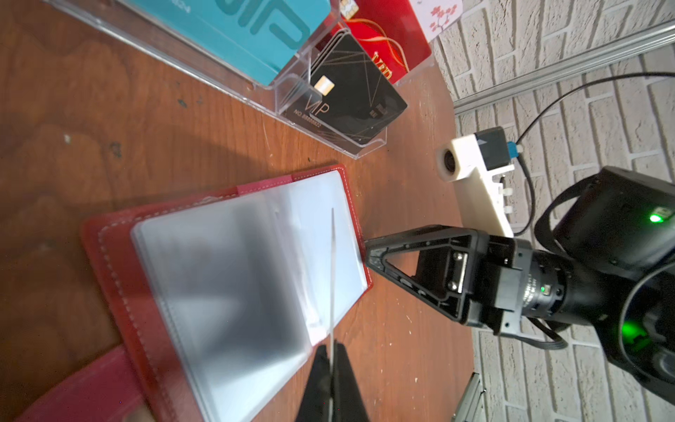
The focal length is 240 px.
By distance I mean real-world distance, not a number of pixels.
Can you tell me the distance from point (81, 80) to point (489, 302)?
0.240 m

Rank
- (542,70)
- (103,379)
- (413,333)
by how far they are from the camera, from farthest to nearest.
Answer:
(542,70) → (413,333) → (103,379)

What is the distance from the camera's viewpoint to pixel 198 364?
0.312 ft

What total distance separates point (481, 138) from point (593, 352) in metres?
0.661

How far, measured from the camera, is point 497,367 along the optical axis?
0.634 meters

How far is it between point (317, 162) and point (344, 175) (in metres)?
0.026

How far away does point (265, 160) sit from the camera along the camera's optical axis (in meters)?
0.140

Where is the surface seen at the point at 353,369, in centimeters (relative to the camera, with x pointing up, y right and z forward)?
(-11.4, 1.8, 19.3)

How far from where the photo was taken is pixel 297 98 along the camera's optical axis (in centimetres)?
14.2

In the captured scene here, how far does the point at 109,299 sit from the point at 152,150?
5.4 centimetres

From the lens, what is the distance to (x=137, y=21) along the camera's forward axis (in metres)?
0.095

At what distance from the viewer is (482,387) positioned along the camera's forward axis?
650mm

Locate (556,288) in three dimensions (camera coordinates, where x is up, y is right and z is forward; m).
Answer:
(-0.051, 0.179, 0.187)

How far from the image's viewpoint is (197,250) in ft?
0.321

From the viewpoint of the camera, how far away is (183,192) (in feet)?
0.339

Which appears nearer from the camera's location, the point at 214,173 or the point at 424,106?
the point at 214,173

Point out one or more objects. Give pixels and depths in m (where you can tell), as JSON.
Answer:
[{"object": "red card holder", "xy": [227, 278], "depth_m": 0.107}, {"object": "clear acrylic tray", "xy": [365, 147]}]

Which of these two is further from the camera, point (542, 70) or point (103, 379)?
point (542, 70)
